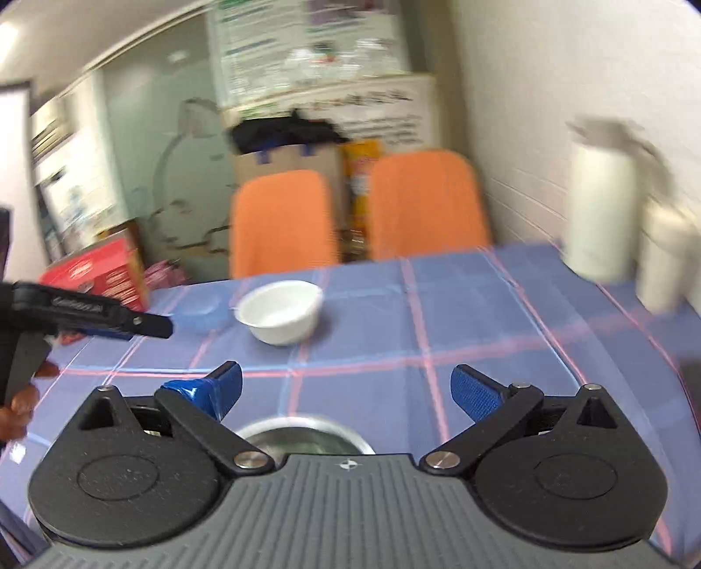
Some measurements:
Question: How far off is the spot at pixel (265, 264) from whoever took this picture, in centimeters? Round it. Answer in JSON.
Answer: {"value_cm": 105}

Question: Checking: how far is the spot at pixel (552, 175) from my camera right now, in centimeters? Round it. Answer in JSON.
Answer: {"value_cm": 70}

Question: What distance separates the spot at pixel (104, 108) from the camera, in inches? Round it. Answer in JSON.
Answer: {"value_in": 50}

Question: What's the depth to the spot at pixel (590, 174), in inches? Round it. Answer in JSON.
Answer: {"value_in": 15}

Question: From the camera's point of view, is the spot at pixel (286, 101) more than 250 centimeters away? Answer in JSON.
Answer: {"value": false}

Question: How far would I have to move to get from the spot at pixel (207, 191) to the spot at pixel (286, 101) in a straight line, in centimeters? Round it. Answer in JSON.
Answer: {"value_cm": 62}

